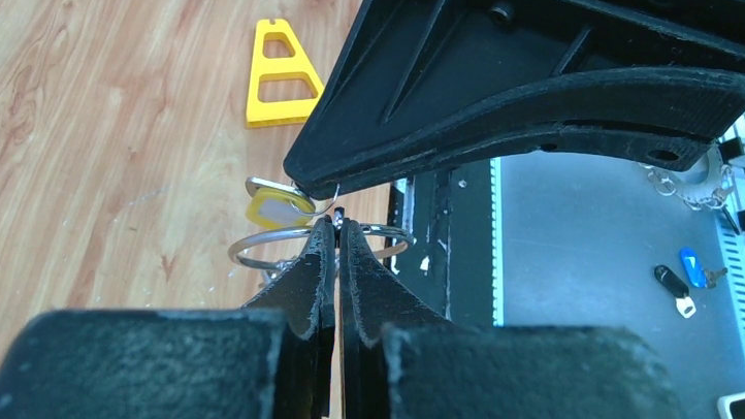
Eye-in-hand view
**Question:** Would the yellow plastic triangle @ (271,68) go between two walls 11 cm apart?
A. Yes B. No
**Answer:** A

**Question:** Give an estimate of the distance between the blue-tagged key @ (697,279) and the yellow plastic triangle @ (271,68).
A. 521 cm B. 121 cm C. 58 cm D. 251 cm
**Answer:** C

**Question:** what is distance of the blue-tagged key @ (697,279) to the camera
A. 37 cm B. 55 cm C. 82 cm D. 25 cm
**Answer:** B

